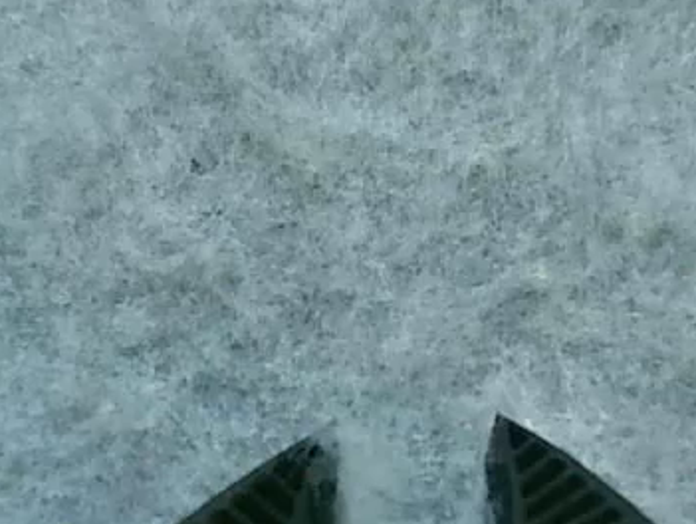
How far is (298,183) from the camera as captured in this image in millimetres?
135

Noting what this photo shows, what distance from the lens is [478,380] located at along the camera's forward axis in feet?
0.42

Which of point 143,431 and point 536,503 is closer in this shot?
point 536,503

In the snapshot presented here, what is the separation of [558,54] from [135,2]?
6.5 centimetres

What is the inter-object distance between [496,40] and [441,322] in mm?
43

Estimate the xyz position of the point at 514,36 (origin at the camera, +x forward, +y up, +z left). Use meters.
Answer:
(0.136, 0.034, -0.025)

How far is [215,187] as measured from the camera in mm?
136

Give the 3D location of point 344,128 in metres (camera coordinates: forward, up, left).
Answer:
(0.136, 0.020, 0.001)

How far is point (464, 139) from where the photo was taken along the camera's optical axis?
134 millimetres

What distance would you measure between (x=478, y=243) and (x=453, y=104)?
0.070ft

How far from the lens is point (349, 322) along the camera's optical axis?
0.430 ft

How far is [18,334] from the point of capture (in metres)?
0.14

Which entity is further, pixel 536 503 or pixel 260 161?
pixel 260 161

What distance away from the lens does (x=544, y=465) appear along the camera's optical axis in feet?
0.38

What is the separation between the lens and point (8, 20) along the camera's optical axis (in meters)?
0.14

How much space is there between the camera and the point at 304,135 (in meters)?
0.14

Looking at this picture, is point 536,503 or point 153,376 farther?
point 153,376

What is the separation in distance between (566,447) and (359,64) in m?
0.06

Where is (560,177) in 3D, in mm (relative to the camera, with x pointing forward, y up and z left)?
(131, 12, -31)

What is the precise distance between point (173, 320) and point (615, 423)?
6.6 centimetres

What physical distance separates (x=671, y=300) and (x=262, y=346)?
0.06 meters
